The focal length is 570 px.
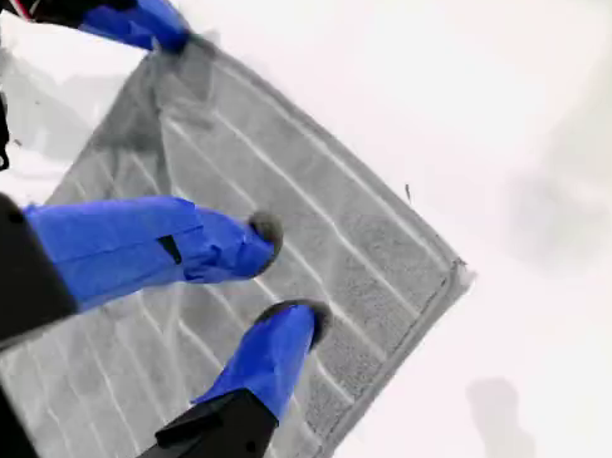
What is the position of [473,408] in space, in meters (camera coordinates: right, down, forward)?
(0.064, 0.069, 0.212)

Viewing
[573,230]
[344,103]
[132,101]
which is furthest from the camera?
[132,101]

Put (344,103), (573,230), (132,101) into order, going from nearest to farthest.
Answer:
(573,230), (344,103), (132,101)

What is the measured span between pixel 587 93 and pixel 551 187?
37 millimetres

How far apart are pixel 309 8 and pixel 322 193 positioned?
0.107 meters

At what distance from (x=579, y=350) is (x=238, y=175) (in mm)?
188

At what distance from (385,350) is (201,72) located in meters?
0.203

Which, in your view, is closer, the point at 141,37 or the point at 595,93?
the point at 595,93

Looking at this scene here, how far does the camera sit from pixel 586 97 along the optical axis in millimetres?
207

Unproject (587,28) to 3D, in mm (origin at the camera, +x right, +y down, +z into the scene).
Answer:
(106, -76, 212)

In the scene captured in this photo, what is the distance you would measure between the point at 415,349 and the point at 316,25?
17.4 cm

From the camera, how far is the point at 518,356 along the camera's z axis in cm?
20.6

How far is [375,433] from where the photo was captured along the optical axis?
23.4cm

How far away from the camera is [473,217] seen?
226mm

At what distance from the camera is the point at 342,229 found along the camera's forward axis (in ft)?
0.820

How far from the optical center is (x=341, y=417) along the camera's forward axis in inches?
9.65

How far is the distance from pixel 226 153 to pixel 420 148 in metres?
0.116

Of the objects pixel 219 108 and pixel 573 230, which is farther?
pixel 219 108

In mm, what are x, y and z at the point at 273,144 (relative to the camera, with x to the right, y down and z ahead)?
(-17, -43, 295)

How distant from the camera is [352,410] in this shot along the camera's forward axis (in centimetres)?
24.2

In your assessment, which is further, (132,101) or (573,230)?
(132,101)

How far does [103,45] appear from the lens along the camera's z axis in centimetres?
42.8

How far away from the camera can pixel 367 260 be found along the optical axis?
0.776 feet
